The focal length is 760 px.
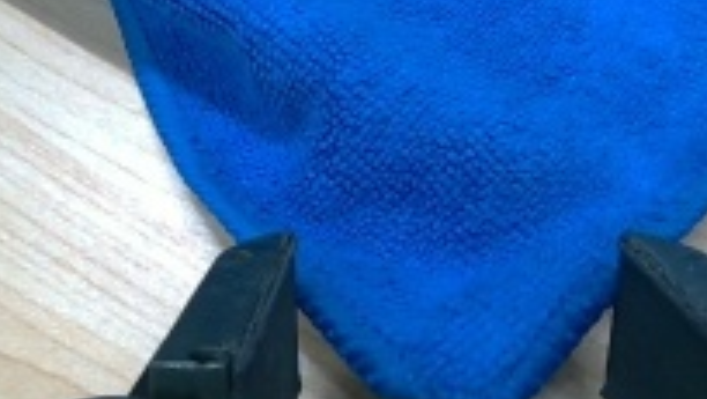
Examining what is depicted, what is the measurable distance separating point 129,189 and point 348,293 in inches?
2.17

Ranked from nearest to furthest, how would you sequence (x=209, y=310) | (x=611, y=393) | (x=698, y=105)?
(x=209, y=310) < (x=611, y=393) < (x=698, y=105)

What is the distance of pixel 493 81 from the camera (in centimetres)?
13.0

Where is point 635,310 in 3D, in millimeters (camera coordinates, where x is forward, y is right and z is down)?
(87, 34, 13)

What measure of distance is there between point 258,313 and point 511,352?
0.114 ft

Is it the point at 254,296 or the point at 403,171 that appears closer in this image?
the point at 254,296

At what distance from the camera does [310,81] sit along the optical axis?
11.2 centimetres

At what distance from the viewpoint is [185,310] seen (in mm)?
78

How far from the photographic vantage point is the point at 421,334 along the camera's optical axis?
9.7cm

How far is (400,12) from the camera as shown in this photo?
0.144m

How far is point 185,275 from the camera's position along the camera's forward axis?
0.128 metres

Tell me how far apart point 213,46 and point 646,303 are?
78 millimetres

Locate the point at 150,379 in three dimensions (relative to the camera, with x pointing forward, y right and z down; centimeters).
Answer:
(6.8, -1.8, 1.6)

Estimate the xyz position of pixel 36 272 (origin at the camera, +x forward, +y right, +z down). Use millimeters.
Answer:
(131, -54, 13)

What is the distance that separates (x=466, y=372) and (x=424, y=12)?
0.257 feet

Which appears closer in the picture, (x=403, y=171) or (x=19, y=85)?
(x=403, y=171)

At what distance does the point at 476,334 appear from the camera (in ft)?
0.314

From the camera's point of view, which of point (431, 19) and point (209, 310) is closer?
point (209, 310)

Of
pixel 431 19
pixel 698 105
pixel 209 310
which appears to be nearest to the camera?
pixel 209 310

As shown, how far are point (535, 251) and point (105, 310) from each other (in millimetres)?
71

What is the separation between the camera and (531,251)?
10.3 centimetres

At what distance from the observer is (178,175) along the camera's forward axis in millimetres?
134

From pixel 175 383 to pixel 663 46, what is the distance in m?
0.115
